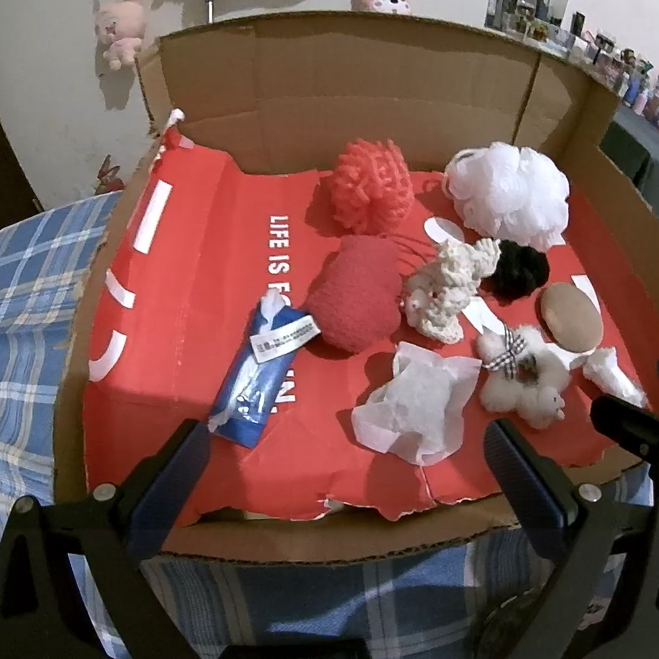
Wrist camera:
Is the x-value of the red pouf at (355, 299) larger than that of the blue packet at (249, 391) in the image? yes
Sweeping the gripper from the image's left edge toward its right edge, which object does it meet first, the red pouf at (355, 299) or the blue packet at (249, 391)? the blue packet
